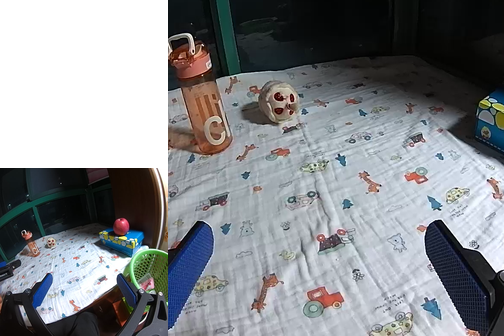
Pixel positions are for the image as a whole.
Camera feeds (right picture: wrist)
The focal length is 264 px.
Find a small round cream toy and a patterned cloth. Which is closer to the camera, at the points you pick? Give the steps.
Small round cream toy: at (278, 102), depth ≈ 52.5 cm
Patterned cloth: at (301, 201), depth ≈ 38.0 cm
Comparison: 38.0 < 52.5
Closer: patterned cloth
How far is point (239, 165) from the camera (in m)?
0.456
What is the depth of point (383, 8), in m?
0.791
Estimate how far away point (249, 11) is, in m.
0.613
